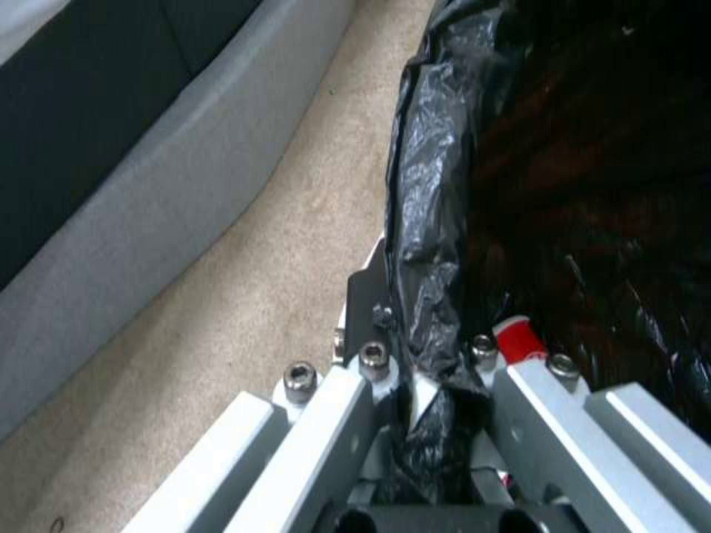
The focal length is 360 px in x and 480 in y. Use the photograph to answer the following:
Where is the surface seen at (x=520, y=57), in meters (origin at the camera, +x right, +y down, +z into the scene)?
(0.060, -0.057, 0.129)

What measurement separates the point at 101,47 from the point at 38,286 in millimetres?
218

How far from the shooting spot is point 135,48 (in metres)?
0.408

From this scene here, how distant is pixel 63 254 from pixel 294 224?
308 millimetres

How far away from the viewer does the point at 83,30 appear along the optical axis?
355mm

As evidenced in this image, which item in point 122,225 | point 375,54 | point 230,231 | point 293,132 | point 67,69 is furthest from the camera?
point 375,54

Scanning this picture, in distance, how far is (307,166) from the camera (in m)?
0.663

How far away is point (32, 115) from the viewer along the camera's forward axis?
34.3 cm

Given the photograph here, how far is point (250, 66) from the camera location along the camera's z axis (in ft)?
1.743

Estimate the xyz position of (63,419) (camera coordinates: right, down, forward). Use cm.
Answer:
(-40.5, 15.7, 49.3)

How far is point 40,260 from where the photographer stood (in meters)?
0.398

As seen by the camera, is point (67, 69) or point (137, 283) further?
point (137, 283)

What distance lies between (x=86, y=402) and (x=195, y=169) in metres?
0.291

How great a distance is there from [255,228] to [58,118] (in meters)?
0.289

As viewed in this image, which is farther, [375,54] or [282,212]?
[375,54]

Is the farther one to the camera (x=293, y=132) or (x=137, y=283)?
(x=293, y=132)

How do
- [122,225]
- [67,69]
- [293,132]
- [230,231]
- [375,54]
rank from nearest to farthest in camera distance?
[67,69] → [122,225] → [230,231] → [293,132] → [375,54]

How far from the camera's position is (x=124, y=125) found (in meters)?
0.421

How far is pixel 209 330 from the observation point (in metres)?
0.531

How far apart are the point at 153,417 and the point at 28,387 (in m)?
0.164

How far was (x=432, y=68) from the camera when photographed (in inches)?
5.17

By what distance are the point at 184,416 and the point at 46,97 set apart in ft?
1.021

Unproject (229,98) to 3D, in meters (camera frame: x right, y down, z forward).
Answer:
(-0.178, -0.182, 0.512)
